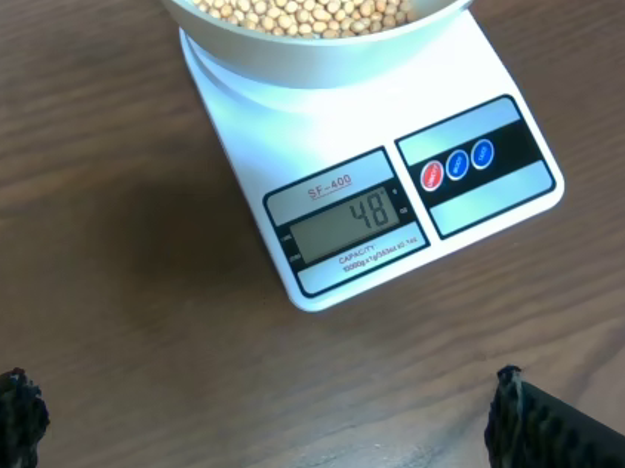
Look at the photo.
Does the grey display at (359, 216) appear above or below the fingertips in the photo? above
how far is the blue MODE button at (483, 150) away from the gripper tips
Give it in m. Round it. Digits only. 0.20
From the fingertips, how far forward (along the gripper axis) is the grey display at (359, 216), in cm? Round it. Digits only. 15
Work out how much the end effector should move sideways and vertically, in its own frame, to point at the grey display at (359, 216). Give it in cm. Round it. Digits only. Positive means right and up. (+5, -2)
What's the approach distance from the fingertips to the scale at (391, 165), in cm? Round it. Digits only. 16
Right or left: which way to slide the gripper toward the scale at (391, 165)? right
